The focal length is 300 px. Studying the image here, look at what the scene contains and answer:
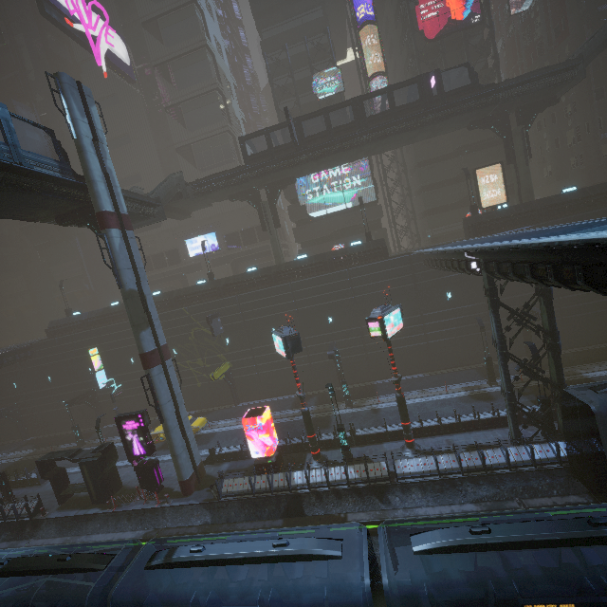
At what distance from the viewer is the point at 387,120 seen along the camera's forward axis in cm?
2823

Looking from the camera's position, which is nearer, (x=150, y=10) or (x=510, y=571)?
(x=510, y=571)

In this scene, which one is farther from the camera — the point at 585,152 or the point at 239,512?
the point at 585,152

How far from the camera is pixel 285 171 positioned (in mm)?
31453

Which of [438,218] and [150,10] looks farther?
[150,10]

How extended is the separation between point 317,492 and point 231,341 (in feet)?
62.7

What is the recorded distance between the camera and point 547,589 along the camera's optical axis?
8125 mm

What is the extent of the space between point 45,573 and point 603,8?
60.4m

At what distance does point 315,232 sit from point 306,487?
30.4 metres

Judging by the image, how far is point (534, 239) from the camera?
33.8 ft

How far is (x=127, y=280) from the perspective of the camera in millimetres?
18906

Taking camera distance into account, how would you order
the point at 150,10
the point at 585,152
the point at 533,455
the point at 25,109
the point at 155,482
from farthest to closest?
the point at 25,109 → the point at 150,10 → the point at 585,152 → the point at 155,482 → the point at 533,455

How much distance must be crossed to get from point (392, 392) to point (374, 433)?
7.76 meters

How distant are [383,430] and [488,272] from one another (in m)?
13.6

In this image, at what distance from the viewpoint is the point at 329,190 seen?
3931cm

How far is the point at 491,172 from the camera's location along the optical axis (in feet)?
123

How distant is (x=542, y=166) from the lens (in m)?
40.6

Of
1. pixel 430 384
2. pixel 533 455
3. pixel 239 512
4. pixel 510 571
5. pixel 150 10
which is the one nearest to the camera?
pixel 510 571

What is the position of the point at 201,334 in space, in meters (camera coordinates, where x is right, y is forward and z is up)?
(-11.35, 33.78, -3.43)

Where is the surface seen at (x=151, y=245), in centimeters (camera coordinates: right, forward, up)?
(-2713, 5409, 1040)

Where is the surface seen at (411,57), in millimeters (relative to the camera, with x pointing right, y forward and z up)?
(13123, 37000, 30005)

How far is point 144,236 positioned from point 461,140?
47038 millimetres

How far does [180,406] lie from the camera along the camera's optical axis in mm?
21234
